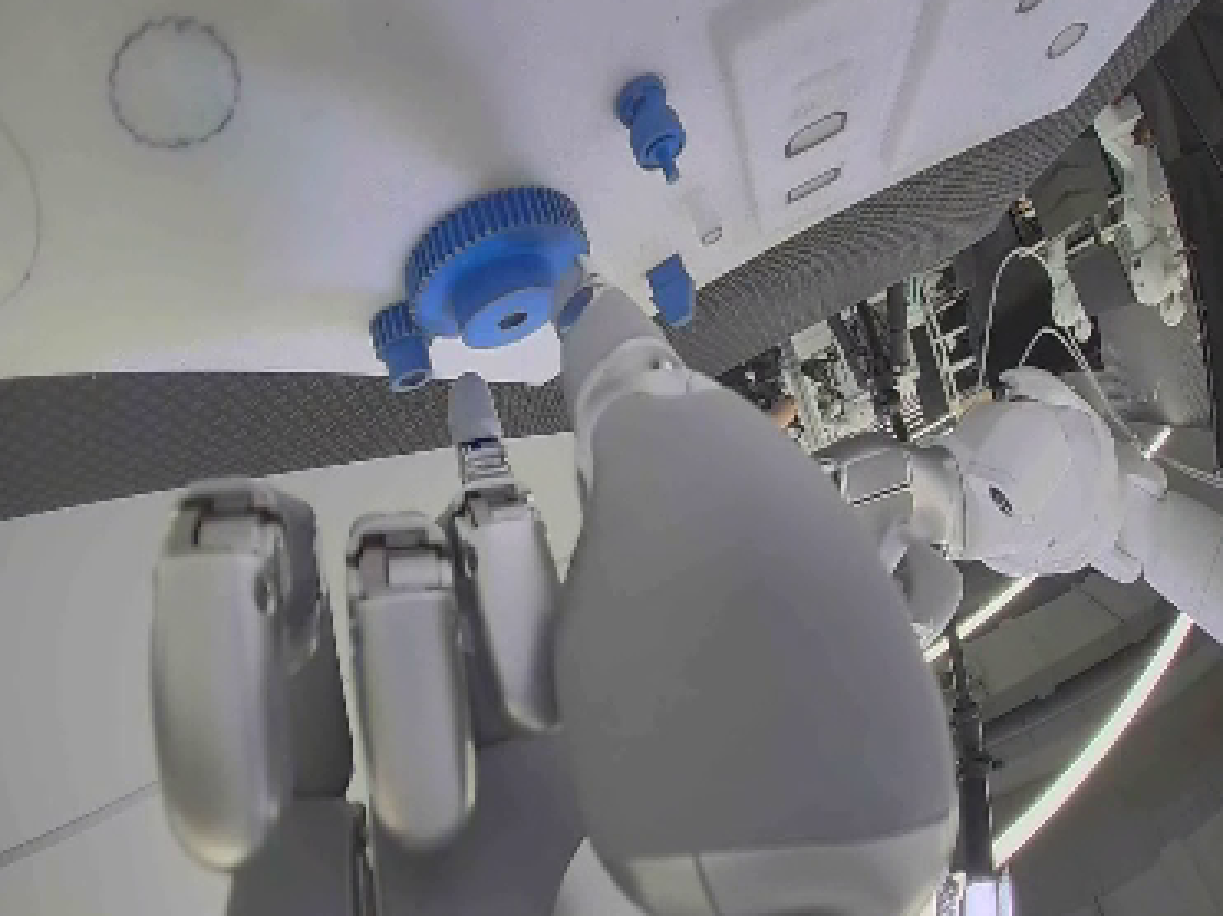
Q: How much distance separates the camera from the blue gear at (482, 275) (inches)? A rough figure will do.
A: 5 inches
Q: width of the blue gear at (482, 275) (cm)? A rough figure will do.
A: 6 centimetres
